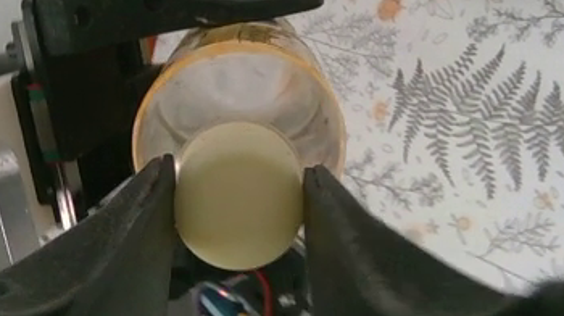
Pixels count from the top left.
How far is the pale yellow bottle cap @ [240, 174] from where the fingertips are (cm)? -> Approximately 0.8 cm.
